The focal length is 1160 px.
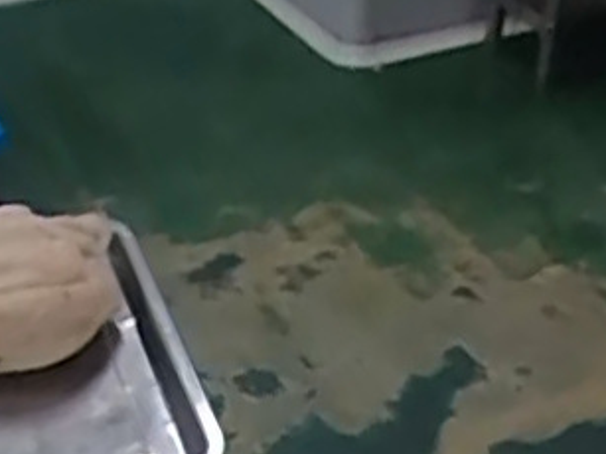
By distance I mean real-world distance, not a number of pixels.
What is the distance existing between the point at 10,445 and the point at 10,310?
0.098 meters

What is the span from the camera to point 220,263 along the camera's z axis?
250.6 centimetres

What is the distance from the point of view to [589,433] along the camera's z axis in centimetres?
196.1

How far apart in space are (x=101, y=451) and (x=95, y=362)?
0.315 ft

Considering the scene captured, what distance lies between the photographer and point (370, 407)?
2.101m

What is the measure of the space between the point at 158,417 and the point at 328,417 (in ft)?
4.179

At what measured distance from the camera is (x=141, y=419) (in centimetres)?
83.1

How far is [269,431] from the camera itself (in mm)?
2016

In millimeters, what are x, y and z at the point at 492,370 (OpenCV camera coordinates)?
(352, 266, 2150)

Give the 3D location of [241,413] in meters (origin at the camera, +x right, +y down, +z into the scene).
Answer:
(-0.109, 0.331, 2.043)

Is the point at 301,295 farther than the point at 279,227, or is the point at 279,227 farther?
the point at 279,227

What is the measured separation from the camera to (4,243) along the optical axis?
887mm

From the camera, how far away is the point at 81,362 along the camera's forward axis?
0.882 meters

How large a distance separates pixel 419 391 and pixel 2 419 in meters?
1.365

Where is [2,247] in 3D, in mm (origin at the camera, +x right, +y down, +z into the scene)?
(-230, 16, 881)

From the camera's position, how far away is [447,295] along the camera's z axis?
237.2cm

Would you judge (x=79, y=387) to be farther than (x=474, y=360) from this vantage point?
No

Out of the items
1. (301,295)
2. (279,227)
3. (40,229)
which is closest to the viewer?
(40,229)

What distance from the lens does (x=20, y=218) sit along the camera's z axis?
0.926 m

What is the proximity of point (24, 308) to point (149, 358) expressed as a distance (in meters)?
0.103

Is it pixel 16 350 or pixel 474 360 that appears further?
pixel 474 360

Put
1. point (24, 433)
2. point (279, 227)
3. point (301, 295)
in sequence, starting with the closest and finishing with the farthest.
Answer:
point (24, 433) < point (301, 295) < point (279, 227)

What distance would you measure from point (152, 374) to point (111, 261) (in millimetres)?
130
